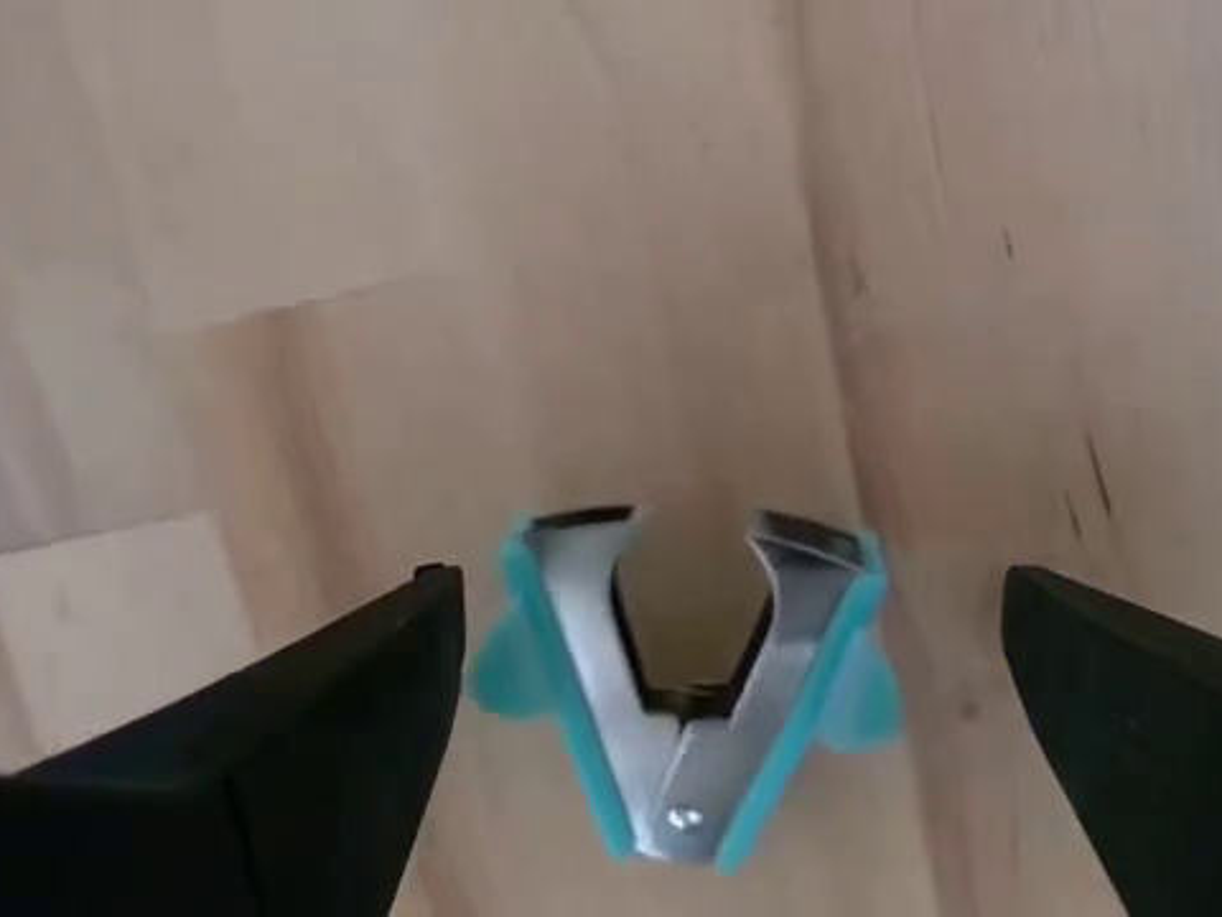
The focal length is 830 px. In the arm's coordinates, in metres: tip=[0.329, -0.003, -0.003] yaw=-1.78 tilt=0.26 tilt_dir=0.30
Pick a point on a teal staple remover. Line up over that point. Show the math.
Teal staple remover: at (675, 694)
Spot straight below the gripper: (745, 610)
Error right in the image ≈ -0.008 m
Error up in the image ≈ -0.010 m
Image right, in the arm's axes = (cos(yaw), sin(yaw)) = (cos(-1.78), sin(-1.78)) = (-0.208, -0.978)
Image up, in the arm's axes = (-sin(yaw), cos(yaw)) = (0.978, -0.208)
Move = error right × image right + error up × image up = -0.008 × (-0.208, -0.978) + (-0.010) × (0.978, -0.208) = (-0.008, 0.010) m
Goal = tip + move = (0.329, -0.003) + (-0.008, 0.010) = (0.321, 0.007) m
Length of the move = √((-0.008)² + 0.010²) = 0.013 m
Lined up to begin with (within 0.02 m)? 0.013 < 0.02, so yes
